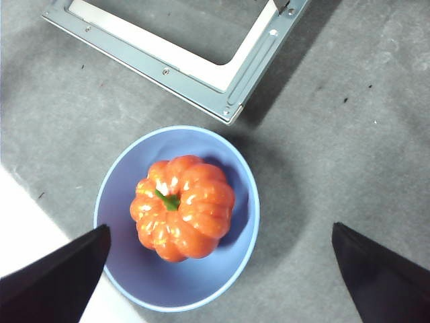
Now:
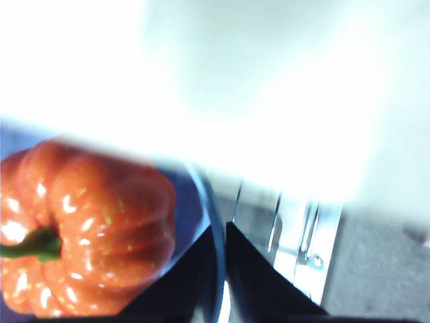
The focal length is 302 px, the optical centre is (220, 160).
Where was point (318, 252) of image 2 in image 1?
[293, 7]
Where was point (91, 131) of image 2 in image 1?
out of view
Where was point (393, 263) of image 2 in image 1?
[351, 56]
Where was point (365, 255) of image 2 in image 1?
[332, 49]
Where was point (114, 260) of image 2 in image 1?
moved
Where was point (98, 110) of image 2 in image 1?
out of view
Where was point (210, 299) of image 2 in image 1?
on the gripper
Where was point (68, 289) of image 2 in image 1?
moved
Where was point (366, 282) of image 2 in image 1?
[325, 68]
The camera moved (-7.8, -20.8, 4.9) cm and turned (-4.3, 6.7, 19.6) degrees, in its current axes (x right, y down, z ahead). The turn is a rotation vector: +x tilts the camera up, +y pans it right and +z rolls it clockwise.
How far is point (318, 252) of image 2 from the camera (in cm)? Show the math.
Same point in image 1: (293, 7)
Lens distortion: small
With the camera's turn undone = (293, 7) rotated by (4.3, -6.7, -19.6) degrees = (199, -31)
Parallax in y = -31 − 252 = -283 px
Pixels from centre = -31 − 160 = -191 px
Depth = (focal length × move down − pixels from centre × move ahead) ÷ parallax = (302 × (-20.8) − (-191) × 4.9) ÷ (-283) = (-6281.6 − (-935.9)) ÷ (-283) = -5345.7 ÷ (-283) = 18.9 cm
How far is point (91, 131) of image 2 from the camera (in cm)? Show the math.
Same point in image 1: out of view, so can't triangulate
Depth ≈ 19.7 cm
